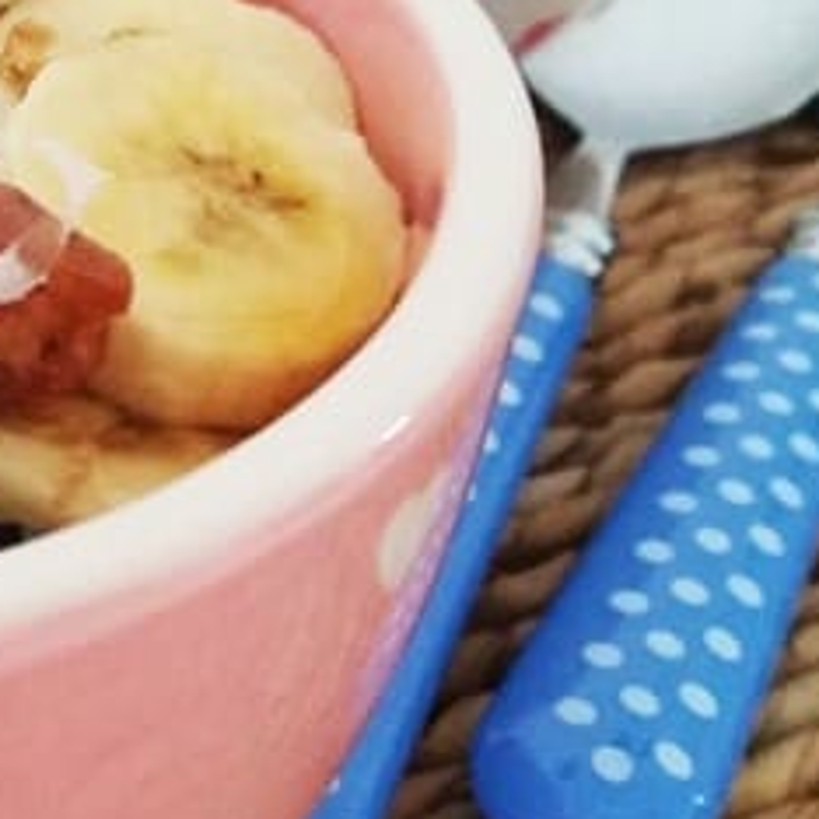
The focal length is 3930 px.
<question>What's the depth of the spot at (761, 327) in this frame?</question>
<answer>It's 15.6in away.</answer>
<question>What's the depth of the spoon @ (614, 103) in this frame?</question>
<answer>It's 17.4in away.</answer>
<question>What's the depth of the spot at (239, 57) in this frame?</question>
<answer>It's 13.5in away.</answer>
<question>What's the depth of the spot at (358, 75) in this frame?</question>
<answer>It's 13.6in away.</answer>
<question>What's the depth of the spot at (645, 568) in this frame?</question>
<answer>It's 14.1in away.</answer>
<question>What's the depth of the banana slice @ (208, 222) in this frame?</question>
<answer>It's 12.7in away.</answer>
